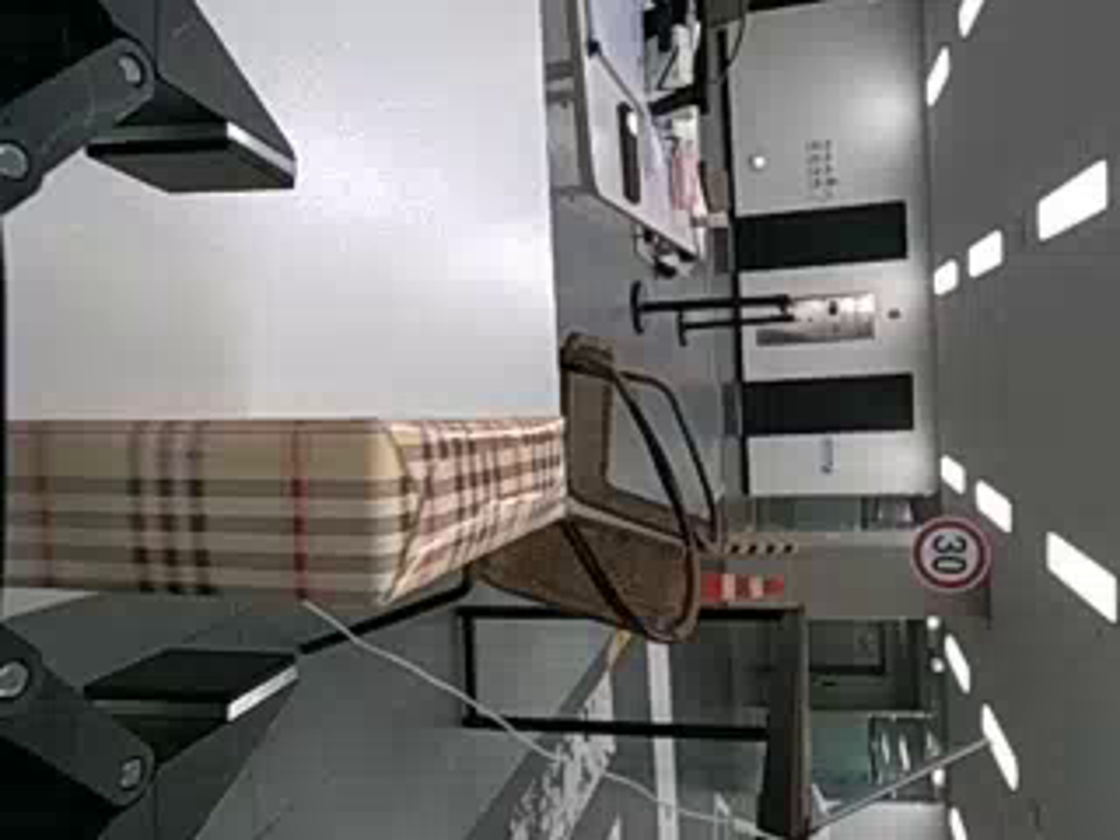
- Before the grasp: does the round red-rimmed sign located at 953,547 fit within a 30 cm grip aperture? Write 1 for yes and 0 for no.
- 0
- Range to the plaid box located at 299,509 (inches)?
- Roughly 4.8 in from the viewpoint.
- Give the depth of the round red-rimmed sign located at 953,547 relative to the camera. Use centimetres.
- 449.3 cm or so.
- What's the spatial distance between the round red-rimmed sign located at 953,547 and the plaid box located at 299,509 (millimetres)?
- ~4827 mm
